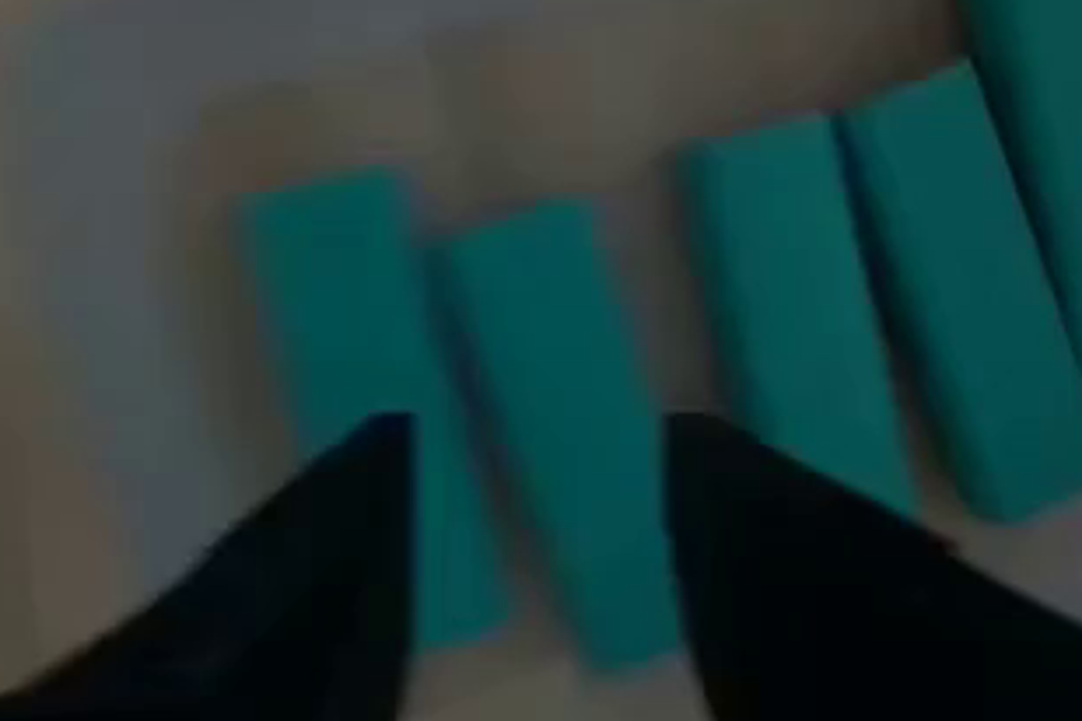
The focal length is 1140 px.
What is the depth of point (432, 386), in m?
0.170
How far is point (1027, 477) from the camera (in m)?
0.179
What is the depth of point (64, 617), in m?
0.177
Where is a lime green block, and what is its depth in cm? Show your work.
Location: (940, 204)
Edges: (898, 92), (1043, 508)
Span in pixels = √((1043 - 898)² + (508 - 92)²) = 441 px
Real span ≈ 7.0 cm
Distance = focal length × real span / span in pixels = 1140 × 7.0 / 441 = 18.1 cm
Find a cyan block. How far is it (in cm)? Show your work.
Location: (334, 257)
Edges: (300, 435), (456, 394)
Span in pixels = √((456 - 300)² + (435 - 394)²) = 161 px
Real span ≈ 2.4 cm
Distance = focal length × real span / span in pixels = 1140 × 2.4 / 161 = 17.0 cm
